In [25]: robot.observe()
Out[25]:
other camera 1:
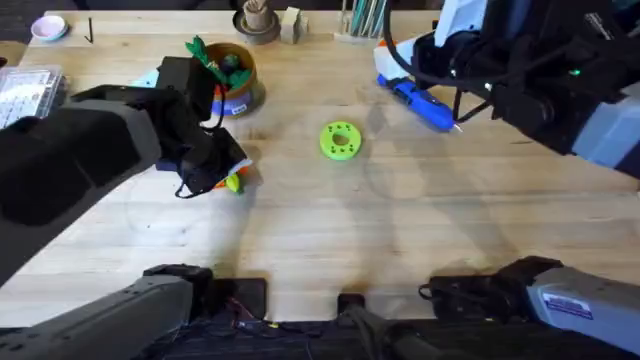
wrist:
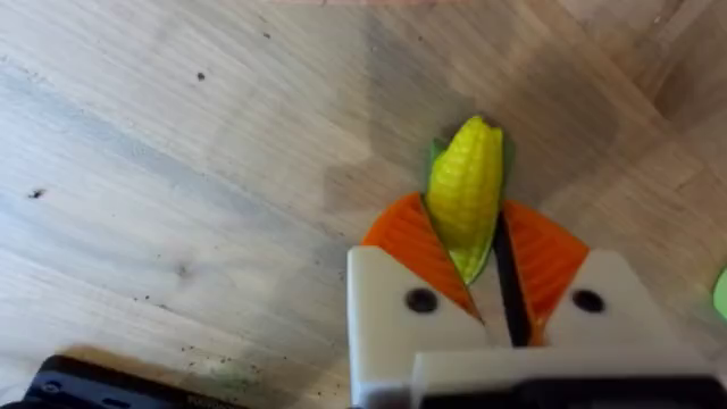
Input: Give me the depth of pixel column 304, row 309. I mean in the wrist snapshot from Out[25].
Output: The camera is 23.4cm from pixel column 304, row 309.
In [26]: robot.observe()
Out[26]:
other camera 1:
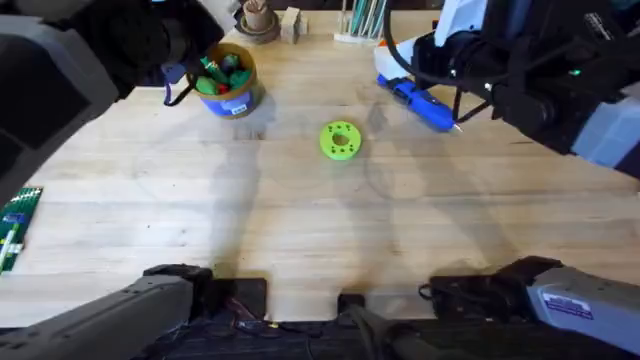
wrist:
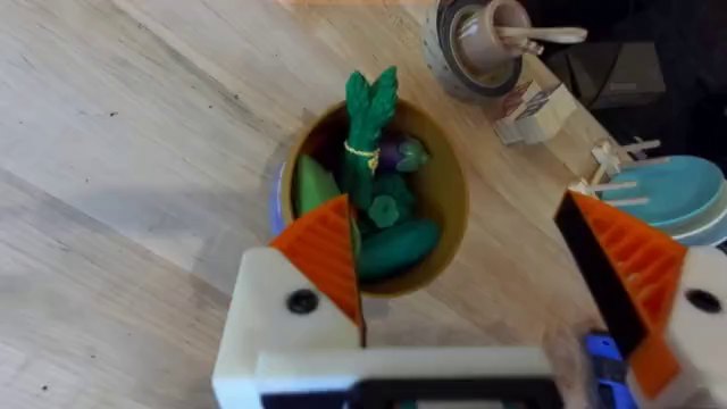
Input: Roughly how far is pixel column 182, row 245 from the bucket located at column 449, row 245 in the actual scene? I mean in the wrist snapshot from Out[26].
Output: I'd say 20.2cm.
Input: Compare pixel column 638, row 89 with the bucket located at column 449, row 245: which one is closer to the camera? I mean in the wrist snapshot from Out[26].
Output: The bucket located at column 449, row 245 is the nearer one.
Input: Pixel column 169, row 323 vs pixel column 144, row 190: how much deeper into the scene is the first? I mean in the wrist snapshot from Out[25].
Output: Something like 3.6cm.
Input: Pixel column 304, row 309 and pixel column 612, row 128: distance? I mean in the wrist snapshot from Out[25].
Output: 18.6cm
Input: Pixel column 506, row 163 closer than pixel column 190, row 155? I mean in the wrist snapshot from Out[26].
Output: no
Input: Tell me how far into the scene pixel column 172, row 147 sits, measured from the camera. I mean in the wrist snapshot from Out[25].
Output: Roughly 18.4cm.
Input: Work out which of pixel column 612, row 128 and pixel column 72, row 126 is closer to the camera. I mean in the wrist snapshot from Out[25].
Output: Should be pixel column 72, row 126.
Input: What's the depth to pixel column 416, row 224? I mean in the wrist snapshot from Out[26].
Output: I'd estimate 31.6cm.
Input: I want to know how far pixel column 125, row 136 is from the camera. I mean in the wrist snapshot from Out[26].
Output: It's about 31.0cm away.
